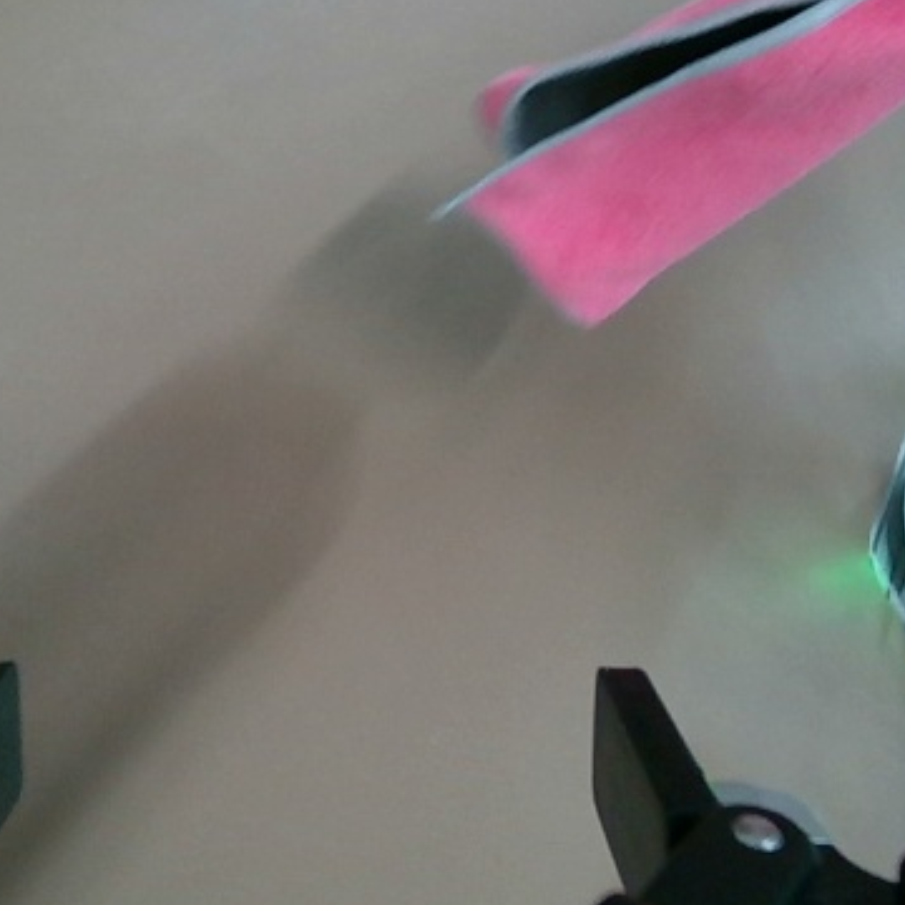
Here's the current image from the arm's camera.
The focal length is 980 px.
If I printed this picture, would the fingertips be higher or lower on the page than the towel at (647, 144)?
lower
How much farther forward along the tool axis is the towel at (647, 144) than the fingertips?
10.0 inches
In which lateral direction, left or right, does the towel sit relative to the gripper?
right
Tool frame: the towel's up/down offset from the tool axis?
up: 4.5 inches
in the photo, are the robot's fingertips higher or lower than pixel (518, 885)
higher
